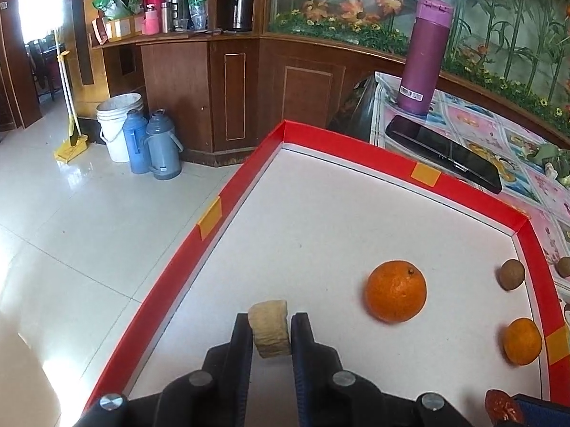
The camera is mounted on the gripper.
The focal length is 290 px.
A hand reaching in from which edge of the photo is less likely to knock the brown kiwi, right or left?
=> left
Is it untrue that the pale yellow fruit chunk is not left of the brown kiwi?
=> yes
